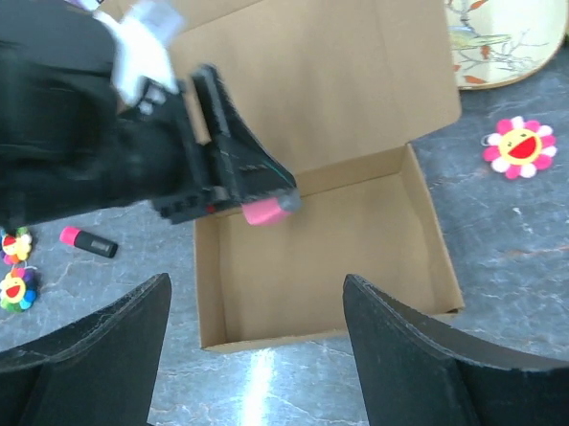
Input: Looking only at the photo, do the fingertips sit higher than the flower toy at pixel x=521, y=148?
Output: no
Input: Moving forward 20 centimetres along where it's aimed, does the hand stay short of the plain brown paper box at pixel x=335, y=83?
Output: yes
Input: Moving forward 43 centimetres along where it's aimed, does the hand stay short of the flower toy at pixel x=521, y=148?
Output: no
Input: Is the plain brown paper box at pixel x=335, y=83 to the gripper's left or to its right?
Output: right
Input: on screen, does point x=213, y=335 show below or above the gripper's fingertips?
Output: below
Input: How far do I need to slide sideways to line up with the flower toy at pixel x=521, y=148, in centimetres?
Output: 28.3 centimetres right
